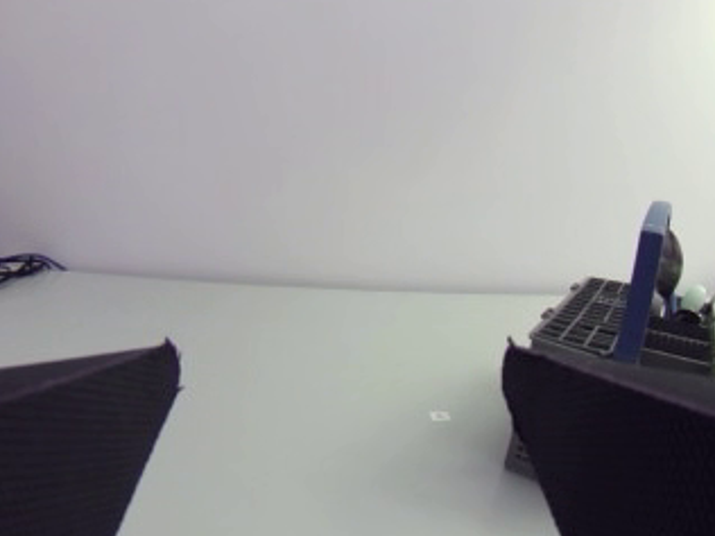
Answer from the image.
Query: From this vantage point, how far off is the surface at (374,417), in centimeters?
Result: From where the picture was taken, the surface at (374,417) is about 45.6 cm away.
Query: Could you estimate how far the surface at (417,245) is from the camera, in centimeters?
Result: From the lens, the surface at (417,245) is about 82.3 cm away.
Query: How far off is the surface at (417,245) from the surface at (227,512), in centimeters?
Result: The distance of the surface at (227,512) from the surface at (417,245) is about 57.7 cm.
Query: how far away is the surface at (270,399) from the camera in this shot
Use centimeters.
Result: The depth of the surface at (270,399) is 47.0 cm.
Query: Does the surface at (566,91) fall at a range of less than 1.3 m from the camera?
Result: Yes
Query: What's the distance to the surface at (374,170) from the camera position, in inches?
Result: In camera coordinates, the surface at (374,170) has a depth of 30.9 in.
